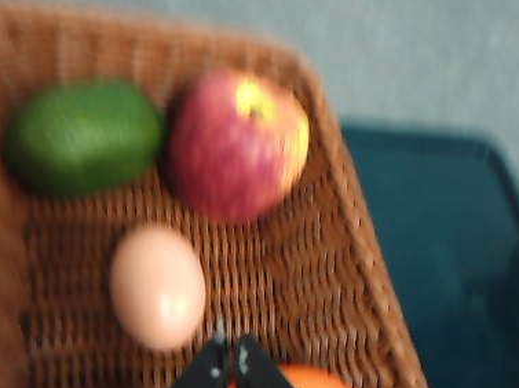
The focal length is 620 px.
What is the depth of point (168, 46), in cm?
33.7
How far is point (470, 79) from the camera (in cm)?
53.2
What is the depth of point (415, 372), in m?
0.282
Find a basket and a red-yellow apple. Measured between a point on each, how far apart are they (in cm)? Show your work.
Basket: pixel (36, 365), depth ~ 27.3 cm
Red-yellow apple: pixel (238, 134), depth ~ 29.4 cm
Offset across the image ~ 13.6 cm
Depth offset = 29.4 - 27.3 = 2.1 cm
Distance = sqrt(offset across the image**2 + depth offset**2) = sqrt(13.6**2 + 2.1**2) = 13.8 cm
